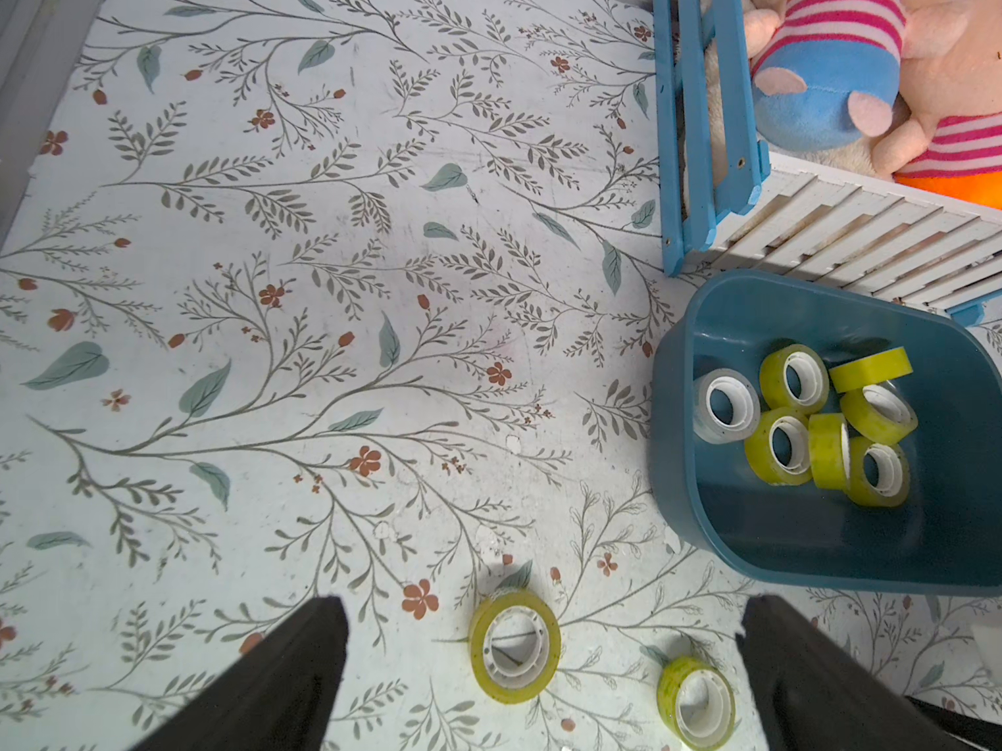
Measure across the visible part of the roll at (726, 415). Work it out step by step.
Actual size ≈ 4.7 cm
Edges: (726, 368), (726, 442)
Apparent size = 442 - 368 = 74 px
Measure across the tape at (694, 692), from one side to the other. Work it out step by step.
Actual size ≈ 4.1 cm
Edges: (670, 728), (724, 677)
Apparent size = √((724 - 670)² + (728 - 677)²) = 74 px
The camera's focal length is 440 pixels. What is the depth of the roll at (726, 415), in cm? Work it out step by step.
Depth = focal length · actual size / apparent size = 440 · 4.7 / 74 = 27.9 cm
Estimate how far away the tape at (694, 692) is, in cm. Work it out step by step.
Depth = focal length · actual size / apparent size = 440 · 4.1 / 74 = 24.4 cm
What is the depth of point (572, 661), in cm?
24.9
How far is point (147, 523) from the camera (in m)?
0.215
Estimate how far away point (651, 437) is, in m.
0.285
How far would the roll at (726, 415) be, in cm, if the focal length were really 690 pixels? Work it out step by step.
Depth = focal length · actual size / apparent size = 690 · 4.7 / 74 = 43.8 cm
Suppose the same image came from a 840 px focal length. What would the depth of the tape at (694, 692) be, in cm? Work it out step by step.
Depth = focal length · actual size / apparent size = 840 · 4.1 / 74 = 46.5 cm
